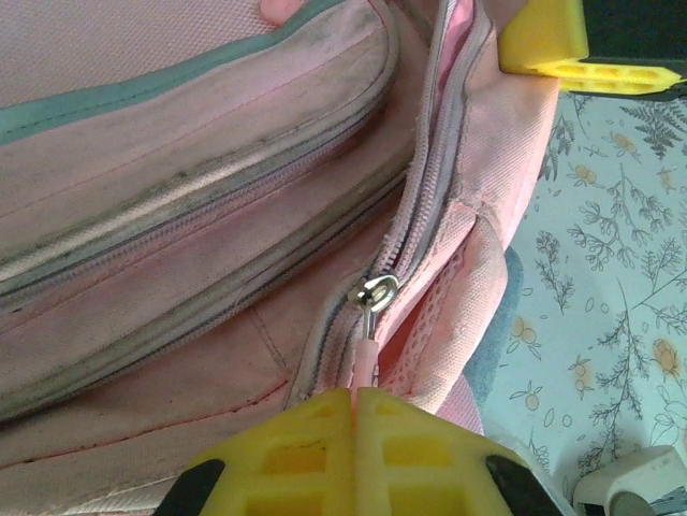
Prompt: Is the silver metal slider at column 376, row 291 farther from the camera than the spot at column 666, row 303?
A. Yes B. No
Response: B

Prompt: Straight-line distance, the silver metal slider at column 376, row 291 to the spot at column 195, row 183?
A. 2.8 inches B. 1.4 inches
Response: A

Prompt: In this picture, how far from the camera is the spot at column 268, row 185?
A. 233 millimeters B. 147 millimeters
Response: B

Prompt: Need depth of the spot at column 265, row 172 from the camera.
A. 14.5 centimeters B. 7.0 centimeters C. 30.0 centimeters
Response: A

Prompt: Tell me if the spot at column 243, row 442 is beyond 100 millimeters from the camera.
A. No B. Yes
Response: A

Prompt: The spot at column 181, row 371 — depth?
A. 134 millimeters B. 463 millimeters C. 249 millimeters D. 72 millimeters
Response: A

